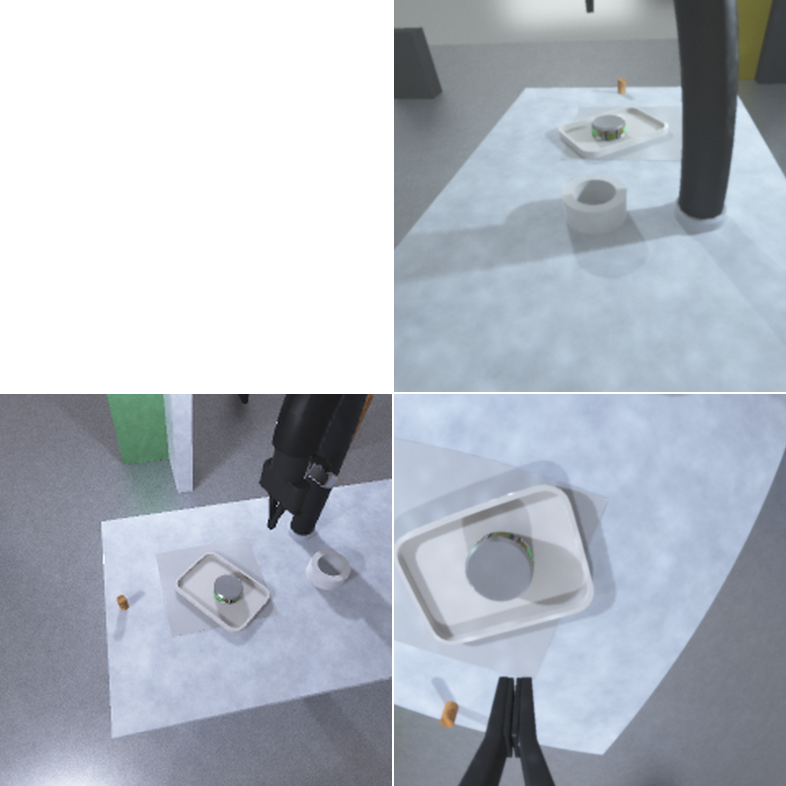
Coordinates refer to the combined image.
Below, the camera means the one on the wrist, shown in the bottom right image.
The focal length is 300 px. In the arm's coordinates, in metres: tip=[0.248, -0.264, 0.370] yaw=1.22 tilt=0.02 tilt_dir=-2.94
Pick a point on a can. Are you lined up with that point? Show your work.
Can: at (500, 567)
Going straight down, the gripper lands at: (534, 522)
Offset right in the picture: about -0.042 m
Offset up in the picture: about -0.046 m
Picture right, in the arm's axes = (cos(yaw), sin(yaw)) = (cos(1.22), sin(1.22)) = (0.344, 0.939)
Picture up, in the arm's axes = (-sin(yaw), cos(yaw)) = (-0.939, 0.344)
Move = offset right * picture right + offset up * picture up = -0.042 * (0.344, 0.939) + (-0.046) * (-0.939, 0.344) = (0.029, -0.055) m
New position = tip + move = (0.248, -0.264) + (0.029, -0.055) = (0.277, -0.319) m
Distance to move = sqrt(0.029^2 + (-0.055)^2) = 0.062 m
Lined up (within 0.02 m)? 0.062 >= 0.02, so no
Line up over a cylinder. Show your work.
Cylinder: at (449, 714)
Going straight down, the gripper lands at: (534, 522)
Offset right in the picture: about -0.157 m
Offset up in the picture: about -0.319 m
Picture right, in the arm's axes = (cos(yaw), sin(yaw)) = (cos(1.22), sin(1.22)) = (0.344, 0.939)
Picture up, in the arm's axes = (-sin(yaw), cos(yaw)) = (-0.939, 0.344)
Move = offset right * picture right + offset up * picture up = -0.157 * (0.344, 0.939) + (-0.319) * (-0.939, 0.344) = (0.246, -0.257) m
New position = tip + move = (0.248, -0.264) + (0.246, -0.257) = (0.494, -0.521) m
Distance to move = sqrt(0.246^2 + (-0.257)^2) = 0.356 m
Lined up already (within 0.02 m)? 0.356 >= 0.02, so no
